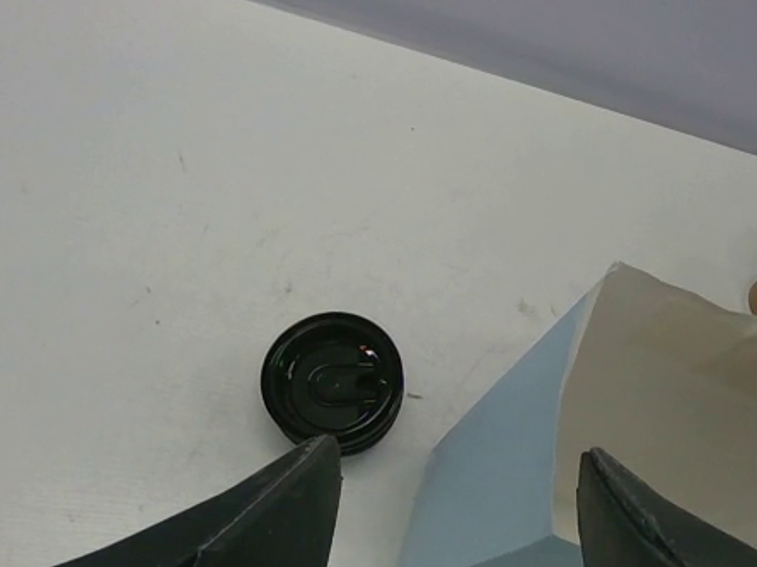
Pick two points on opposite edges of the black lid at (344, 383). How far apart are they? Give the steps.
Real span: about 9.1 cm
Edges: (265, 362), (403, 399)
Span in pixels = sqrt((403 - 265)^2 + (399 - 362)^2) = 143 px
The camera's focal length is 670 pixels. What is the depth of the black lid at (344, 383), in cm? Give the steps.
Depth = focal length * real span / span in pixels = 670 * 9.1 / 143 = 42.6 cm
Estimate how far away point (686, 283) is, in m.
0.64
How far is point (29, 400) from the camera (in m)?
0.42
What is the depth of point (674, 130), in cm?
75.3
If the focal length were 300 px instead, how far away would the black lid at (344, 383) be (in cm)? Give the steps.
Depth = focal length * real span / span in pixels = 300 * 9.1 / 143 = 19.1 cm
